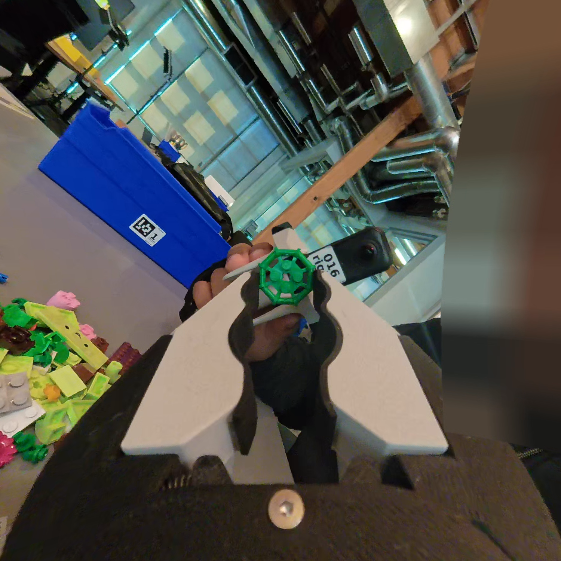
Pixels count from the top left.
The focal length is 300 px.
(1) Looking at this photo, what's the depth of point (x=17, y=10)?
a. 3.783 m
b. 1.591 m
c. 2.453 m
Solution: b.
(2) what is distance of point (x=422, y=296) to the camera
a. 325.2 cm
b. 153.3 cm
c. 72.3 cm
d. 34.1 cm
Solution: a.
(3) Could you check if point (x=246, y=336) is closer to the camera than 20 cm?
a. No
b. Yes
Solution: b.
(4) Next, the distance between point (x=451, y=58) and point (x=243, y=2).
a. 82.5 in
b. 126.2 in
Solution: b.
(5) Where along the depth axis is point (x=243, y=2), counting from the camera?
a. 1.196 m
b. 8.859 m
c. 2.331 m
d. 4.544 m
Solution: d.
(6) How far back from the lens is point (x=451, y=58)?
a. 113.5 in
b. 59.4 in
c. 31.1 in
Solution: a.
